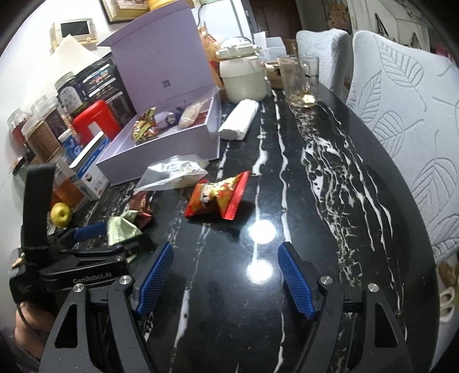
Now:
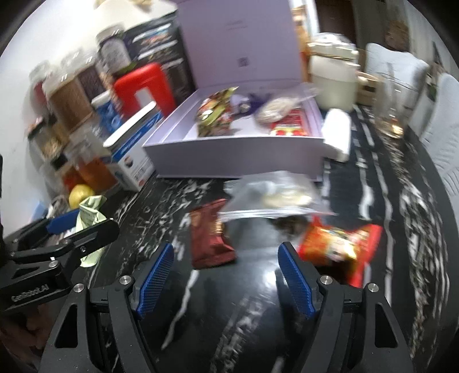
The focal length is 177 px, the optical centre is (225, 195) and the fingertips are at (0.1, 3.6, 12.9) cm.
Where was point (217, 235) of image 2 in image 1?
[140, 209]
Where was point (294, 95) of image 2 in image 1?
[203, 100]
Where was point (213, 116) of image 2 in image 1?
[141, 132]
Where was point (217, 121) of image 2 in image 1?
[145, 135]
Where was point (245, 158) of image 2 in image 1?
[160, 155]
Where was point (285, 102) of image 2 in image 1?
[196, 107]
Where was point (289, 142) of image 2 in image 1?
[185, 134]
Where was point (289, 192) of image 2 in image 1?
[174, 166]
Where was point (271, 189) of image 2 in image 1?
[163, 167]
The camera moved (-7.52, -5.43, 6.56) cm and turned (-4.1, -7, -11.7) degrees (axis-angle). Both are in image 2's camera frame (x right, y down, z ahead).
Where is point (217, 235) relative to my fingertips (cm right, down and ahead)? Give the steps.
Match in image 1: (140, 209)
Lens distortion: small
Without the rotation = (140, 209) rotated by (4.1, 7, 11.7) degrees = (165, 181)
Parallax in y = 181 - 235 = -54 px
Pixels from centre = 181 - 195 = -14 px
Depth = (focal length * move down - pixels from centre * move ahead) / parallax = (177 * (-5.43) - (-14) * 6.56) / (-54) = (-961.11 - (-91.84)) / (-54) = -869.27 / (-54) = 16.1 cm
Right of the camera = (x - centre x) * depth / focal length = (217 - 225) * 16.1 / 177 = -0.7 cm
Down from the camera = (y - centre y) * depth / focal length = (235 - 195) * 16.1 / 177 = 3.6 cm
From the fingertips = (right, down, depth) - fingertips = (-0.7, 3.6, 16.1) - (0.1, 3.6, 12.9) = (-0.8, 0.0, 3.2) cm
Between the fingers? no
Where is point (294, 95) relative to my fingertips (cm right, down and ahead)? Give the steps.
Match in image 1: (203, 100)
Lens distortion: too large to triangulate
Depth by eye: about 23.9 cm
Right of the camera: about 11.1 cm
Down from the camera: about -16.2 cm
From the fingertips = (right, down, depth) - fingertips = (11.1, -16.2, 23.9) - (0.1, 3.6, 12.9) = (11.0, -19.8, 11.0) cm
Between the fingers? no
